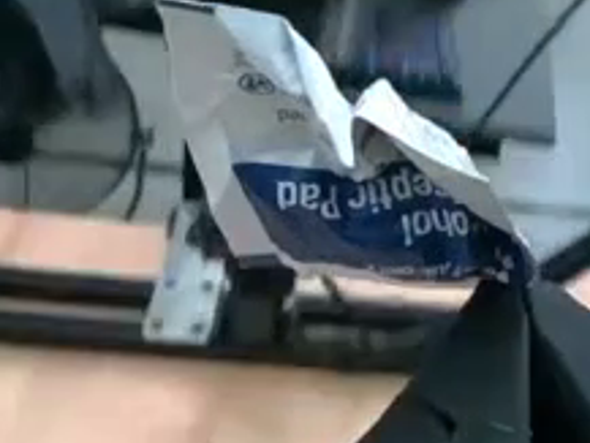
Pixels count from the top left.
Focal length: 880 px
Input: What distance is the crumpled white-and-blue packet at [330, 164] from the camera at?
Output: about 123 millimeters
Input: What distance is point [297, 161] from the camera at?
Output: about 126 millimeters
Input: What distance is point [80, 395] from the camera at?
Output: about 670 millimeters
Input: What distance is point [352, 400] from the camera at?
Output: about 684 millimeters
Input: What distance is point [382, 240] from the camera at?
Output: about 122 millimeters
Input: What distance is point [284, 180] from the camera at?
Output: about 128 millimeters
